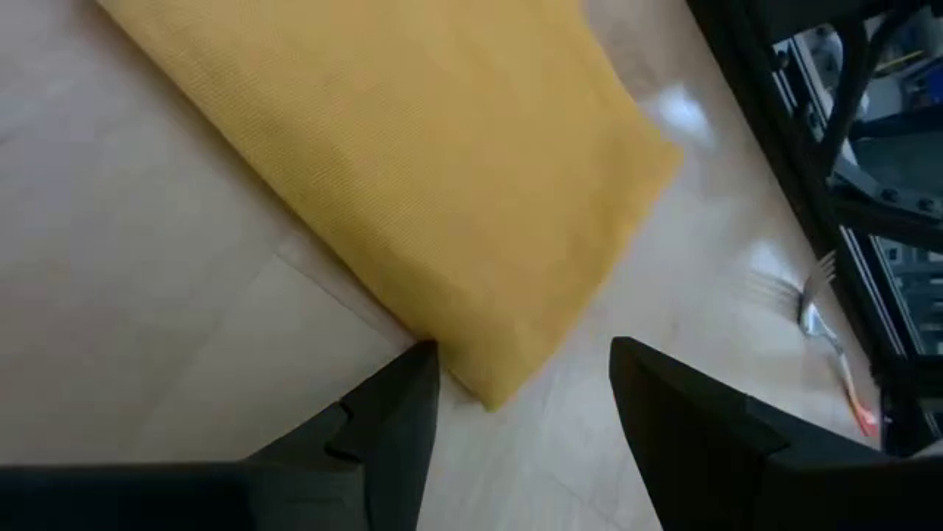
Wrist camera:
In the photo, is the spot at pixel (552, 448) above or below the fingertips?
below
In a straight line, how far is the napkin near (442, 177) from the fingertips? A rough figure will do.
5 cm
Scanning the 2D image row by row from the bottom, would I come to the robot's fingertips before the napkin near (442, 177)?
yes
